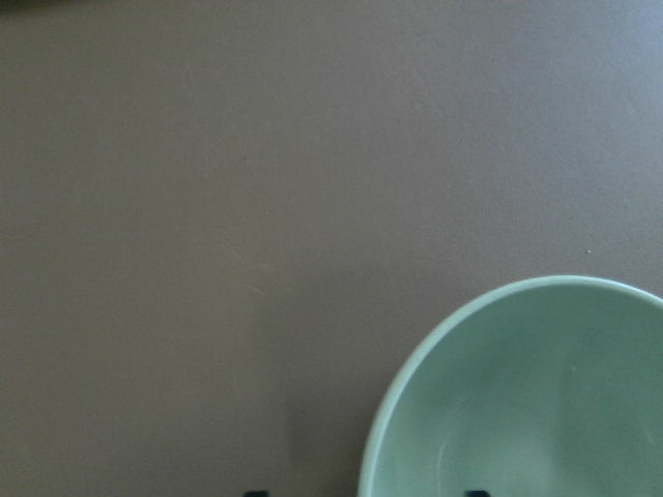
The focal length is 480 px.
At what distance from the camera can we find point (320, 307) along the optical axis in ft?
0.601

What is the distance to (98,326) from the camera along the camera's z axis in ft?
0.561

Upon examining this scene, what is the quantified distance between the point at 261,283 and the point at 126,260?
50 mm

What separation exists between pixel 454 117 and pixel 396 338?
0.322 ft

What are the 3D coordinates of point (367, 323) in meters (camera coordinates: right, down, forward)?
(0.013, 0.028, 0.184)

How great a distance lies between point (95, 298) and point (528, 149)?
0.185 m

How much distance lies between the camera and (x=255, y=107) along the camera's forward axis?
19.7cm

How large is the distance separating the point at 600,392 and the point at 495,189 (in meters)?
0.089

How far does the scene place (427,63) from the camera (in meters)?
0.212

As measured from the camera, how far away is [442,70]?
0.696 ft

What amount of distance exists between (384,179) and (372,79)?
0.149 ft

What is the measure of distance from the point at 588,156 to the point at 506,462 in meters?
0.134

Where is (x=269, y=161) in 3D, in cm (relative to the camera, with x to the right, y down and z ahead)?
(-2.5, -3.6, 19.3)

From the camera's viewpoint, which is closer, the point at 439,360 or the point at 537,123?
the point at 439,360

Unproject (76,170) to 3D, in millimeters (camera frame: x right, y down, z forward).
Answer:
(-97, -31, 182)

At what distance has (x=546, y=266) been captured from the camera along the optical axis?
0.199 metres

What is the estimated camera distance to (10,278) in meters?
0.171

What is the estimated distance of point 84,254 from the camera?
176mm

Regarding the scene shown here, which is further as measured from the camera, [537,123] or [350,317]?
[537,123]

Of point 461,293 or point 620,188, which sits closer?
point 461,293

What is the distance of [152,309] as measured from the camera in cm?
17.5
